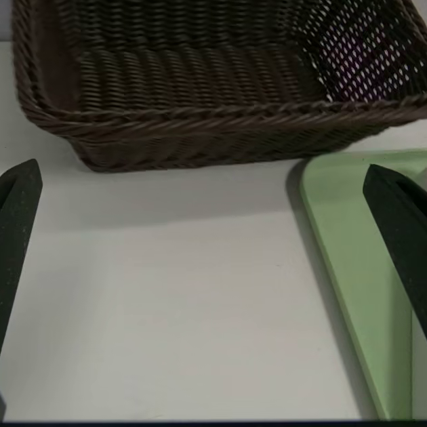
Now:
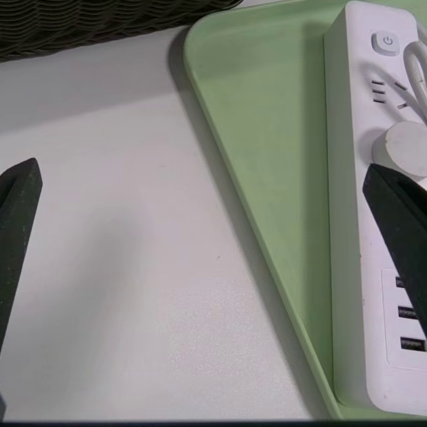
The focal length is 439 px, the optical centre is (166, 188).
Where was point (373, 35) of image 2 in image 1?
out of view
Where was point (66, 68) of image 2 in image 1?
[209, 180]
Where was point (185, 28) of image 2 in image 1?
[301, 161]
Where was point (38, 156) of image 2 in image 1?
[184, 244]
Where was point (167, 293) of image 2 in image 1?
[275, 369]
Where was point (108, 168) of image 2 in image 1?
[235, 261]
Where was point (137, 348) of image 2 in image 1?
[249, 408]
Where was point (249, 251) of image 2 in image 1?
[343, 347]
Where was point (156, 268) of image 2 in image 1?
[267, 347]
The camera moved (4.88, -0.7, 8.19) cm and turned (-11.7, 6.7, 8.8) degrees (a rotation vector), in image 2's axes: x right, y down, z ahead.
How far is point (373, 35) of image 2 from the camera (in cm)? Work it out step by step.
Match in image 1: out of view, so can't triangulate
Estimated depth ≈ 26.6 cm
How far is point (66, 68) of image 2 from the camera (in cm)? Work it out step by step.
Match in image 1: (209, 180)
Lens distortion: small
Corrected for the turn = (209, 180) rotated by (11.7, -6.7, -8.8) degrees = (149, 86)
Parallax in x = 149 - 66 = 83 px
Pixels from centre = 149 - 166 = -17 px
Depth = (focal length * move right - pixels from centre * move ahead) / parallax = (439 * 4.88 - (-17) * 8.19) / 83 = (2142.32 - (-139.23)) / 83 = 2281.55 / 83 = 27.5 cm
